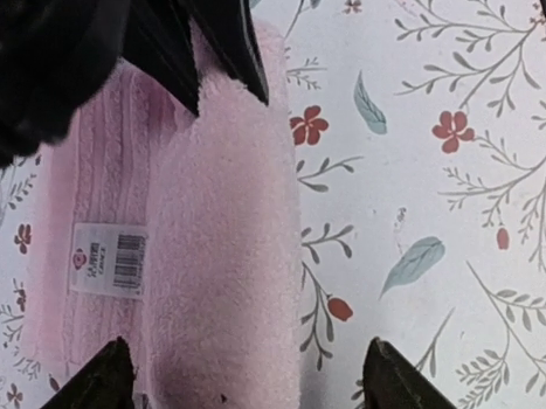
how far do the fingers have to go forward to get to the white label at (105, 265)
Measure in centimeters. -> 6.5 centimeters ahead.
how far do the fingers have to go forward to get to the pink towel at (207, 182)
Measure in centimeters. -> 4.2 centimeters ahead.
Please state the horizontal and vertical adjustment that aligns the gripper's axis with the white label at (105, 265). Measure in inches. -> Shift 2.5 inches left and 1.0 inches down.
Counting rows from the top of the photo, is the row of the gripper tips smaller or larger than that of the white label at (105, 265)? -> The row number is larger for the gripper tips.
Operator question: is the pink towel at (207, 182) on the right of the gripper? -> no
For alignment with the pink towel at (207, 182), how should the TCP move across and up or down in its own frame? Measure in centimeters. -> The gripper should go 1.2 centimeters left and 3.0 centimeters up.
